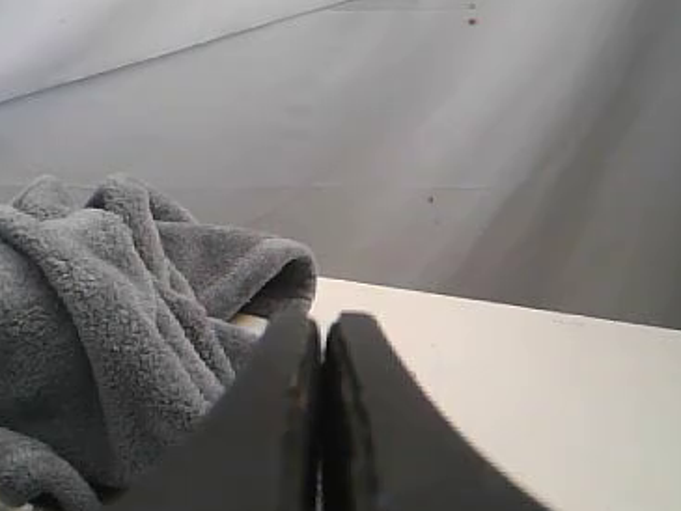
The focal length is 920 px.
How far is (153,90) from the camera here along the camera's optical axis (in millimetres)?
1218

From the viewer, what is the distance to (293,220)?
4.264 ft

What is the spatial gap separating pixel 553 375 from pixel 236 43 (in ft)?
2.364

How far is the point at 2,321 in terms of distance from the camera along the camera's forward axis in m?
0.434

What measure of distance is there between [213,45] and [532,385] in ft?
2.426

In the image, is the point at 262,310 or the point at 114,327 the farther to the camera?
the point at 262,310

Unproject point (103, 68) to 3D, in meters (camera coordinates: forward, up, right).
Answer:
(1.202, 0.250, -0.316)

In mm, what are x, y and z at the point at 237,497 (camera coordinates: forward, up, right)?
(74, -19, -8)

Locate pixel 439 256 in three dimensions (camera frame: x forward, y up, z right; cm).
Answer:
(132.4, -0.1, 14.1)

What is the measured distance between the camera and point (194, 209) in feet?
4.223

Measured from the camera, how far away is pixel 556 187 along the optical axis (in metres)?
1.285

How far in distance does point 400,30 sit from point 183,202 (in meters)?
0.383

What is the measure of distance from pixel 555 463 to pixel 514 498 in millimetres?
494

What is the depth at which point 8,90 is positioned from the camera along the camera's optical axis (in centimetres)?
121.1

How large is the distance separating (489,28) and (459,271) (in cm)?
34.9

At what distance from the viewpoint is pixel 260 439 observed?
8.5 cm

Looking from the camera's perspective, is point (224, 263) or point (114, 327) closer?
point (114, 327)

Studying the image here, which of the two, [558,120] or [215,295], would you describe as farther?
[558,120]

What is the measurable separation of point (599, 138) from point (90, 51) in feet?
2.279

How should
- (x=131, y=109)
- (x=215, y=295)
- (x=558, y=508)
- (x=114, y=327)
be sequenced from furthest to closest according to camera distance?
(x=131, y=109) > (x=215, y=295) > (x=558, y=508) > (x=114, y=327)

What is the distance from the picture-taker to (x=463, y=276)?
1338 millimetres

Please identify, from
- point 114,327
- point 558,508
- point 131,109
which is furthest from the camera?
point 131,109

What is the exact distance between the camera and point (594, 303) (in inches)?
53.69
